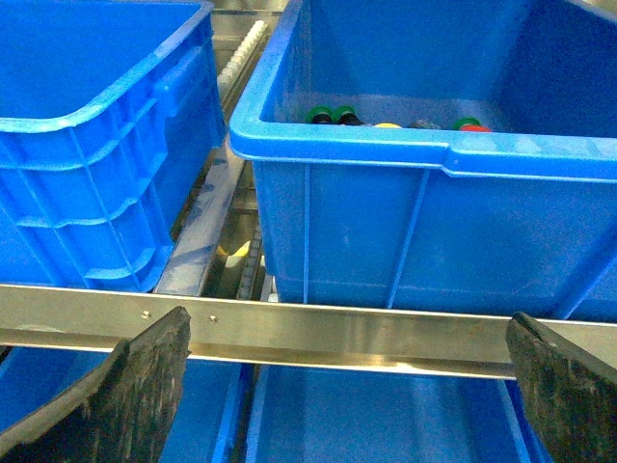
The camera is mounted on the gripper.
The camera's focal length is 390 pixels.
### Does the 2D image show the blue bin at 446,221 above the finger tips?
Yes.

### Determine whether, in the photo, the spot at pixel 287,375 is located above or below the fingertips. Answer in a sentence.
The spot at pixel 287,375 appears below the fingertips in the photo.

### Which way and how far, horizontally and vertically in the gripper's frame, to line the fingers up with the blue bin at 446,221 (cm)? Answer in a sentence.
It's 7.6 cm to the right and 4.0 cm down.

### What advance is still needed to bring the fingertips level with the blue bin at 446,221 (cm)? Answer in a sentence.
I'd say 13.1 cm.

